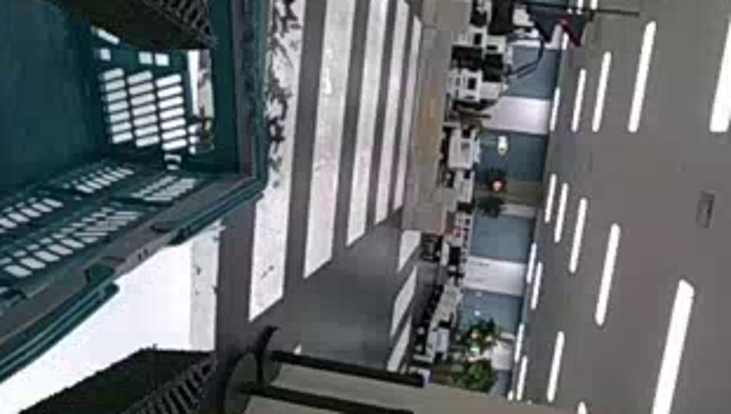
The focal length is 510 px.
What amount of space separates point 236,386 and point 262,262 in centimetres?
61.3

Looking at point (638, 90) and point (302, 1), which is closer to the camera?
point (302, 1)

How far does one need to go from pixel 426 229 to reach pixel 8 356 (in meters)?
6.644

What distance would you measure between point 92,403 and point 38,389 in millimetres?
306

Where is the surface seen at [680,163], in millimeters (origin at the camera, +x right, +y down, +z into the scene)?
(2772, -383, 4251)

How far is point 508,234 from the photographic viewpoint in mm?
13114

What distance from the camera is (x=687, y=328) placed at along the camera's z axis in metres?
3.642

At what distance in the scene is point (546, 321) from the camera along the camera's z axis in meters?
9.817

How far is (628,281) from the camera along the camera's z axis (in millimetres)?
5249

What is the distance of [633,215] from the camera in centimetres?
546.3

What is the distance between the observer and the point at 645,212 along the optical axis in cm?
503.5

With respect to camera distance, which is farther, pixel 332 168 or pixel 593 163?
pixel 593 163

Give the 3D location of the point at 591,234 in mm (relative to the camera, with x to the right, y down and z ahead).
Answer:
(3358, 404, 7330)

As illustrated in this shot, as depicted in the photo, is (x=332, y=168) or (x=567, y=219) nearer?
(x=332, y=168)

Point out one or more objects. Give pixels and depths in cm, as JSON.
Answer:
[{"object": "teal crate", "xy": [38, 85], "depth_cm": 40.9}]

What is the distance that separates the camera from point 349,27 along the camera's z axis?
11.397ft

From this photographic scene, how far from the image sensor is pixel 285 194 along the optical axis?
2855 millimetres

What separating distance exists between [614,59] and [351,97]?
551.6cm
